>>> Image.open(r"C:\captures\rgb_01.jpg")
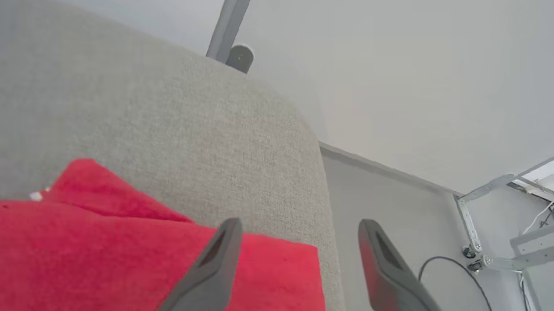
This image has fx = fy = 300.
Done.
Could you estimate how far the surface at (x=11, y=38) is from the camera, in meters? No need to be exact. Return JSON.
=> {"value_m": 0.24}
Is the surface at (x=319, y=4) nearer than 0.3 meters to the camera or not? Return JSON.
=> {"value": false}
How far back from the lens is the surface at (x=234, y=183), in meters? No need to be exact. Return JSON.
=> {"value_m": 0.27}
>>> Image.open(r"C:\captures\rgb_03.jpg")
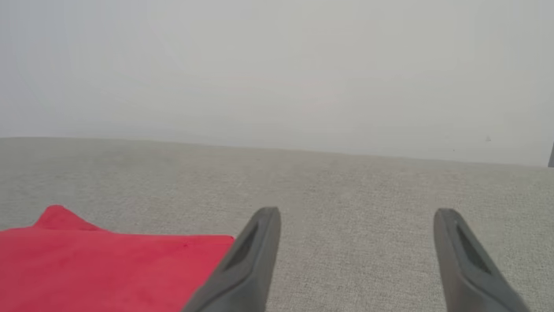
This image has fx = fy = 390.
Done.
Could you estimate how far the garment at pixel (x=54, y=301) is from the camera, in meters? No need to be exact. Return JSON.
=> {"value_m": 0.28}
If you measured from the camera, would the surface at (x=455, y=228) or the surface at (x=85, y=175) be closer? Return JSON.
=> {"value": "surface at (x=455, y=228)"}
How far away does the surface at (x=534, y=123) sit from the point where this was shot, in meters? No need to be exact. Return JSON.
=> {"value_m": 0.54}
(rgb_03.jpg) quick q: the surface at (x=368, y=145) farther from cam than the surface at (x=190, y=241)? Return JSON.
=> {"value": true}
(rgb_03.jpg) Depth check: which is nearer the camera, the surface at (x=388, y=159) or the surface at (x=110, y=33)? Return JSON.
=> {"value": "surface at (x=388, y=159)"}
